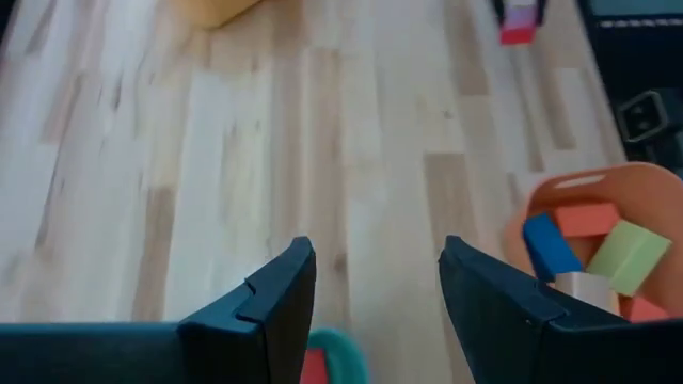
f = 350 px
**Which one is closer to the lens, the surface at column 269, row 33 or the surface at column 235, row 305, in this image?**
The surface at column 235, row 305.

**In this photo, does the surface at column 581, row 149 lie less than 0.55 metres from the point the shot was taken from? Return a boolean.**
True

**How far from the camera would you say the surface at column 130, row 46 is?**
Roughly 0.415 metres.

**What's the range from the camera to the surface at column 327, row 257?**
Roughly 0.343 metres.

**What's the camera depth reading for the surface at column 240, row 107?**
Roughly 0.393 metres.

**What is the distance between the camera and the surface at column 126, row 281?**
Roughly 0.331 metres.

